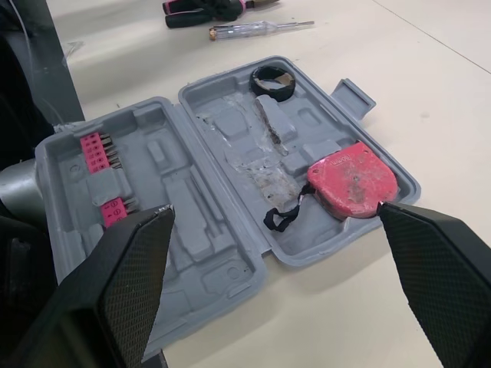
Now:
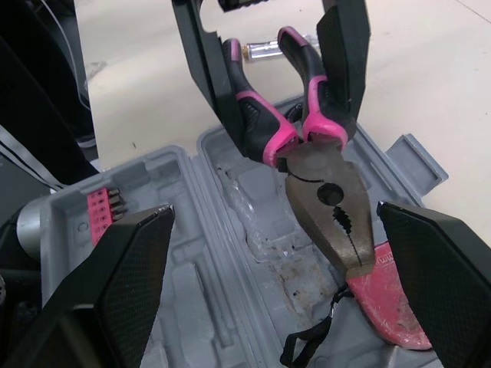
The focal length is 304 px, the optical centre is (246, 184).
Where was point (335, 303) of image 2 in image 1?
[301, 195]
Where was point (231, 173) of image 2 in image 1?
[208, 120]
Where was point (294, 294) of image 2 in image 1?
[268, 197]
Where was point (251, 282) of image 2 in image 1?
[233, 188]
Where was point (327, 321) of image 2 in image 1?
[296, 208]
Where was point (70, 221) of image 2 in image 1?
[61, 164]
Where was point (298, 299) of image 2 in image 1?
[272, 200]
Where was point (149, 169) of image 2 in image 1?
[137, 116]
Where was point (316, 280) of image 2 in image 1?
[285, 186]
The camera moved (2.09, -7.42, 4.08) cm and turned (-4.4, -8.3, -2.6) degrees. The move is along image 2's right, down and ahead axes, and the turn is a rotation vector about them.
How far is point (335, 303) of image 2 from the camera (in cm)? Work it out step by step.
Match in image 1: (301, 195)
Lens distortion: small
Corrected for the turn = (301, 195) rotated by (4.4, 8.3, 2.6) degrees = (348, 175)
Disparity in y = 175 - 303 = -128 px
Pixels from centre = 175 - 184 = -9 px
Depth = (focal length * move down - pixels from centre * move ahead) / disparity = (304 * (-7.42) - (-9) * 4.08) / (-128) = (-2255.68 - (-36.72)) / (-128) = -2218.96 / (-128) = 17.3 cm
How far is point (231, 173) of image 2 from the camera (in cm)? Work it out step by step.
Match in image 1: (208, 120)
Lens distortion: small
Corrected for the turn = (208, 120) rotated by (4.4, 8.3, 2.6) degrees = (255, 95)
Disparity in y = 95 - 173 = -78 px
Pixels from centre = 95 - 184 = -89 px
Depth = (focal length * move down - pixels from centre * move ahead) / disparity = (304 * (-7.42) - (-89) * 4.08) / (-78) = (-2255.68 - (-363.12)) / (-78) = -1892.56 / (-78) = 24.3 cm
